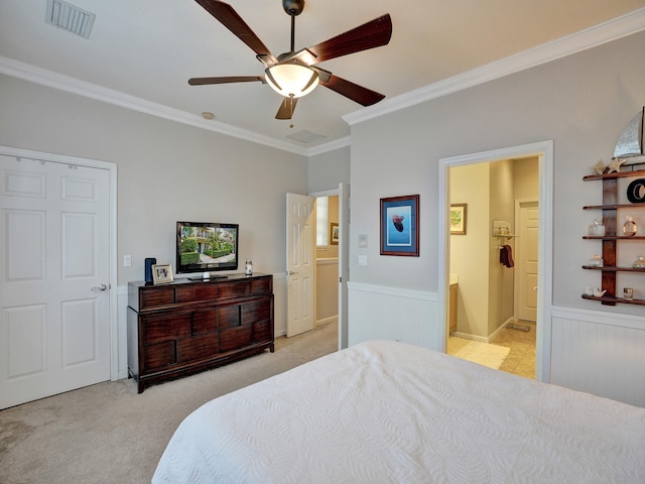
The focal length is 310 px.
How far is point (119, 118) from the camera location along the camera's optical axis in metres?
3.21

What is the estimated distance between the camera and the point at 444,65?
260cm

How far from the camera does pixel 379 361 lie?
1832 millimetres

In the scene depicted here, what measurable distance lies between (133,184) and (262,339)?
228cm

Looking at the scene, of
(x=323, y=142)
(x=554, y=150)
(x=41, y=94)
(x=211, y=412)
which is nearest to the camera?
(x=211, y=412)

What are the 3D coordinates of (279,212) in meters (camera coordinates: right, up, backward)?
(-0.64, 0.44, -4.66)

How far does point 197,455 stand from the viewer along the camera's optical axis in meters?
1.13

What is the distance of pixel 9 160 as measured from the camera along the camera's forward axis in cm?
264

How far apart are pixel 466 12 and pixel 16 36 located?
317 centimetres

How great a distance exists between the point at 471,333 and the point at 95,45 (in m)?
5.25

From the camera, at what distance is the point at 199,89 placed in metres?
3.02

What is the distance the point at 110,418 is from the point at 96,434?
0.19 metres

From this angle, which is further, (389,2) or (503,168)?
(503,168)

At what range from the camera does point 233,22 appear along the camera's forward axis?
1.46 metres

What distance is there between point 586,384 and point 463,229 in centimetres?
272

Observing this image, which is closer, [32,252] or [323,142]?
[32,252]

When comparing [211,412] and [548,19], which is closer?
[211,412]

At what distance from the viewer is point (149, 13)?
202 cm

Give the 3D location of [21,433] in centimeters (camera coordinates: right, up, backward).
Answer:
(-222, -141, -230)

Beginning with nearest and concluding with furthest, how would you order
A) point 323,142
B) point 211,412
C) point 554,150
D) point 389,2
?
point 211,412
point 389,2
point 554,150
point 323,142

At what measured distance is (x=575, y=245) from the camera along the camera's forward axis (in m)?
2.27

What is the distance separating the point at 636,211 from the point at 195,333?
3.79 meters

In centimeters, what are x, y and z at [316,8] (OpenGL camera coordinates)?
(-3, 147, -196)
